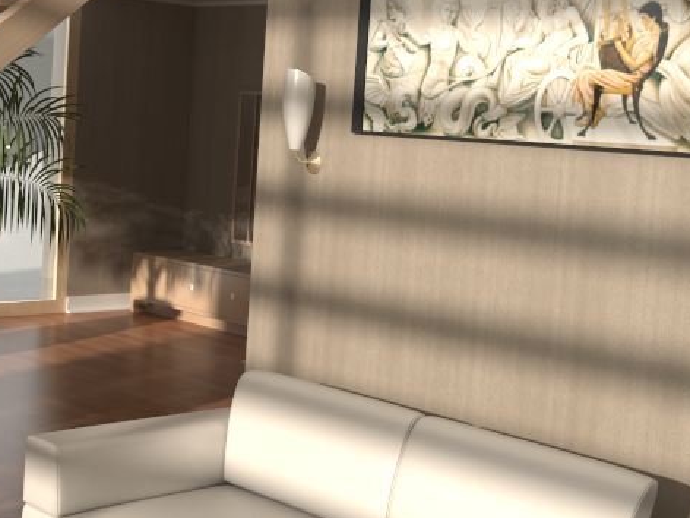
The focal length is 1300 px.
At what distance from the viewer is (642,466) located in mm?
3627

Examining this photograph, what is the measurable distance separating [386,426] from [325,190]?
1057mm

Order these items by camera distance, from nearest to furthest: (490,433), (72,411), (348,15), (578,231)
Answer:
(490,433)
(578,231)
(348,15)
(72,411)

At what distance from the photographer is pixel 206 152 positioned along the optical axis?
33.0 ft

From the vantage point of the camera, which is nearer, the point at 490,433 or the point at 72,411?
the point at 490,433

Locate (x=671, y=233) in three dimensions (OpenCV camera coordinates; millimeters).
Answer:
(879, -71, 3538)

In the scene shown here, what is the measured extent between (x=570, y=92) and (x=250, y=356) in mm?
1646

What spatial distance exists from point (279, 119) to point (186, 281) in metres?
4.91

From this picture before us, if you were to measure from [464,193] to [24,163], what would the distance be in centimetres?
382

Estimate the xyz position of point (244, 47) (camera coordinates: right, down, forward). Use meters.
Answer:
(-0.76, -1.60, 9.72)

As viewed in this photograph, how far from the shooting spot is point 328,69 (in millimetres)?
4425

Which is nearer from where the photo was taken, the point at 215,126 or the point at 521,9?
the point at 521,9

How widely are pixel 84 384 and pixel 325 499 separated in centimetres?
369

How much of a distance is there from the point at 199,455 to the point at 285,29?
1538 mm

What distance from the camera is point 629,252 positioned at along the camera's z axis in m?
3.63

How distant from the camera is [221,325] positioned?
30.4 ft

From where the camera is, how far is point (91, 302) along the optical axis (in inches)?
383

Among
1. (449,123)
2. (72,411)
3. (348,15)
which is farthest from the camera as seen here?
(72,411)

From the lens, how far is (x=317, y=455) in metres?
3.82

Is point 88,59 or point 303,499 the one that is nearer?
point 303,499

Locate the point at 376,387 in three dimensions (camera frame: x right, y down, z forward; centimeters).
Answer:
(10, 42, 431)

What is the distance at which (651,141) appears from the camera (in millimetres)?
3554

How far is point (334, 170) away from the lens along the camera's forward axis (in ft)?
14.5
